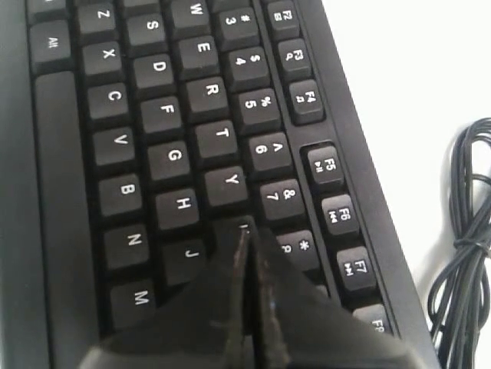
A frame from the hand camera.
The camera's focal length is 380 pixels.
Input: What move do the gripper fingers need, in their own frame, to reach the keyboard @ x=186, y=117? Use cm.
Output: 2cm to the left, 4cm up, 5cm forward
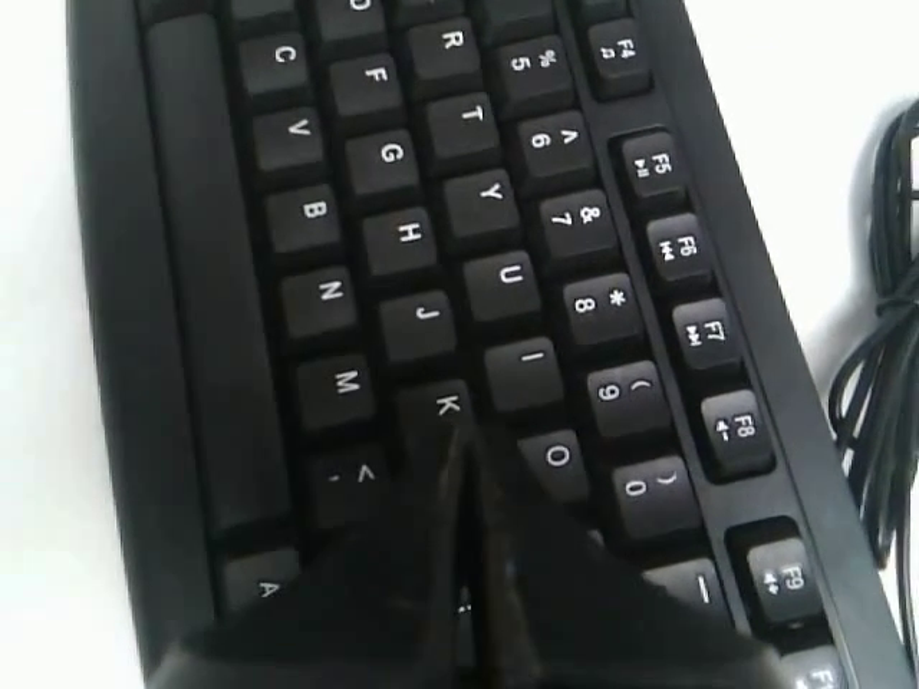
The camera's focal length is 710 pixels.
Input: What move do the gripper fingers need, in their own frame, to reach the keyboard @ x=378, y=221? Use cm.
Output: 2cm to the left, 4cm up, 5cm forward
